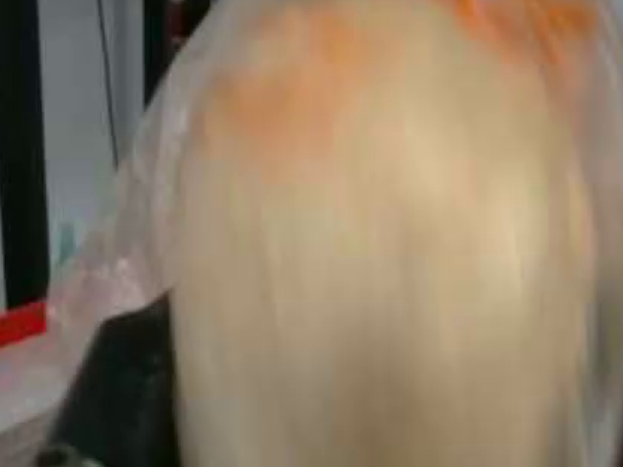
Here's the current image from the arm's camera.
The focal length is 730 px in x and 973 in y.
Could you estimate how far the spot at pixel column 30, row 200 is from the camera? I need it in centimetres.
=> approx. 84.9 centimetres
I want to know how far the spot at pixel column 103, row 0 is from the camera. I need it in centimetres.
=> approx. 115.5 centimetres
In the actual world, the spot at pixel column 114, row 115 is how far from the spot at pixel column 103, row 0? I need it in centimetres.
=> approx. 14.7 centimetres
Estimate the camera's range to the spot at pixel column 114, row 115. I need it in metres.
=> approx. 1.236 metres
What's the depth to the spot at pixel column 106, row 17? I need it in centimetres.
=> approx. 117.0 centimetres
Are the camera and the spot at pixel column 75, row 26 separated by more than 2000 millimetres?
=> no
